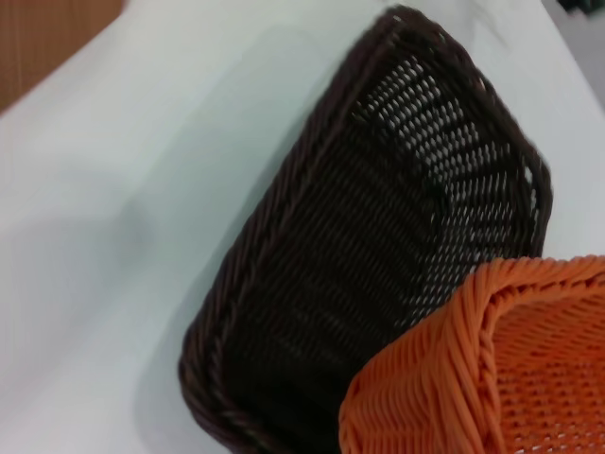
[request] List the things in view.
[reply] There is a dark brown woven basket, an orange woven basket, a white surface, a brown area in the top left corner and a blurry dark object at the top right.
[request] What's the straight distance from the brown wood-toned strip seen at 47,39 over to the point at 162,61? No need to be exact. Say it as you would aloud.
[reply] seven centimetres
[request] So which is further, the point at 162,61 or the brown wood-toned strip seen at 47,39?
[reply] the point at 162,61
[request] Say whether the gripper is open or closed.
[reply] The gripper's fingers can't be clearly seen in this photo, so I can't tell whether it is open or closed.
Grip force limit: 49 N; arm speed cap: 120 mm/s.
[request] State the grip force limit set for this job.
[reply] 49 N
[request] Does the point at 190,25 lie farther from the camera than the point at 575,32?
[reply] no
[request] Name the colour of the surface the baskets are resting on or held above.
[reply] White
